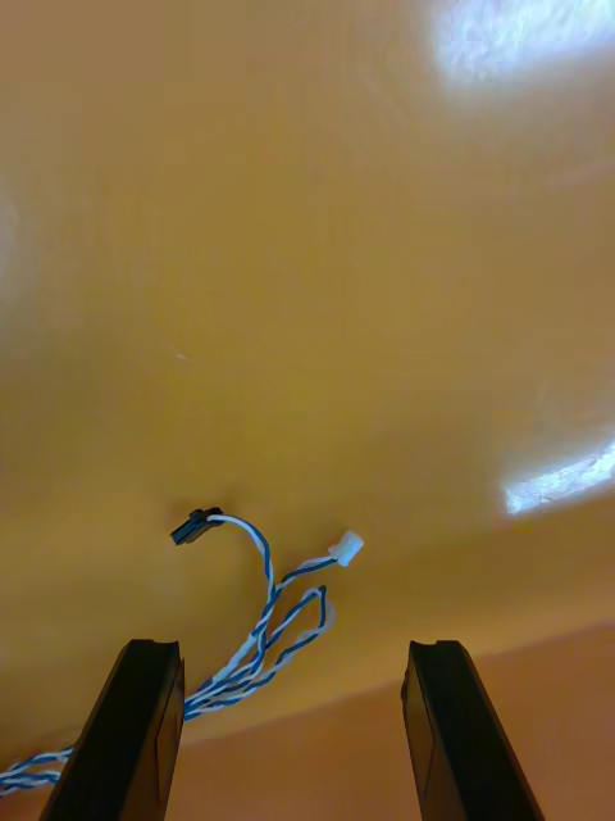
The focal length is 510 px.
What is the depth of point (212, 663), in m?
0.151
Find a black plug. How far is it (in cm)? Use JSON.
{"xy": [197, 522], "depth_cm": 12.5}
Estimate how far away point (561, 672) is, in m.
0.158
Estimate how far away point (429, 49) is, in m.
0.097
